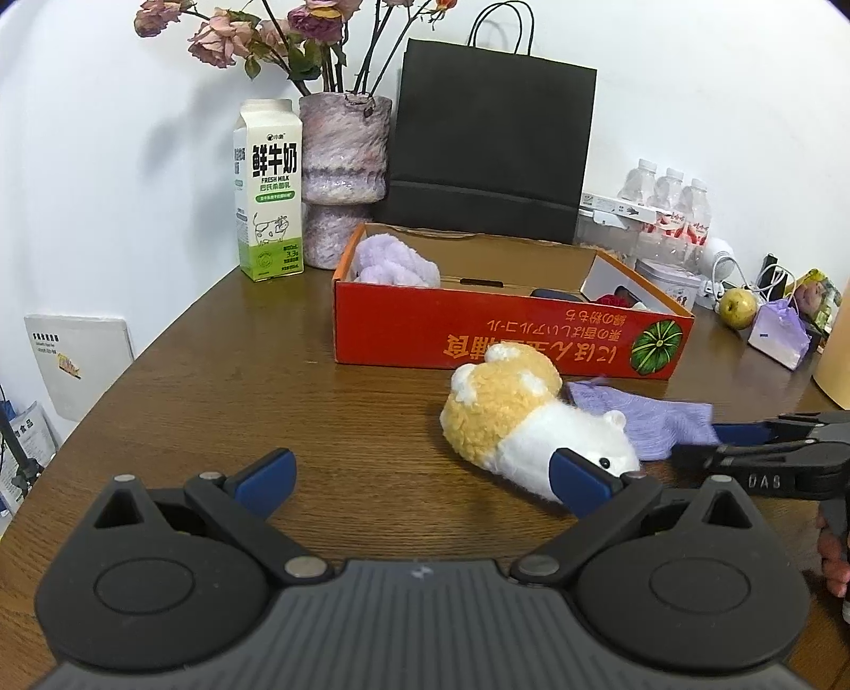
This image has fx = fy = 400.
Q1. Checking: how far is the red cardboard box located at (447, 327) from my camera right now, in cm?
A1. Approximately 29.7 centimeters.

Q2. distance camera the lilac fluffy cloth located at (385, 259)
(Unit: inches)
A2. Approximately 11.4 inches.

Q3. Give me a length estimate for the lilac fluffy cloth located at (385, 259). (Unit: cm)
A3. Approximately 6.2 centimeters.

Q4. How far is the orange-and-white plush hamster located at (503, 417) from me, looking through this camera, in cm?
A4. Approximately 19.8 centimeters.

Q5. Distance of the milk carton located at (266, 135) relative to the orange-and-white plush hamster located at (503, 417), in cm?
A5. Approximately 40.5 centimeters.

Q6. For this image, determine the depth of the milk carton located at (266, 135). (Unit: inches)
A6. Approximately 15.0 inches.

